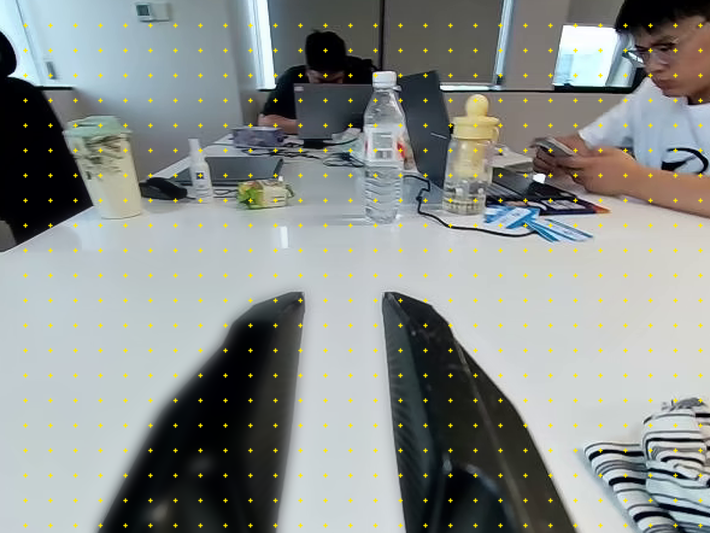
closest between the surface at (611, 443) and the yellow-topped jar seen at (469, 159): The surface at (611, 443)
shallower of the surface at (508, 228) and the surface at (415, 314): The surface at (415, 314)
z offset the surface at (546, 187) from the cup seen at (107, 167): 24.7 cm
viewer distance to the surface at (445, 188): 69.3 cm
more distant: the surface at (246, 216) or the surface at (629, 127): The surface at (629, 127)
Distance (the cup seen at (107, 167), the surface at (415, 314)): 68.3 cm
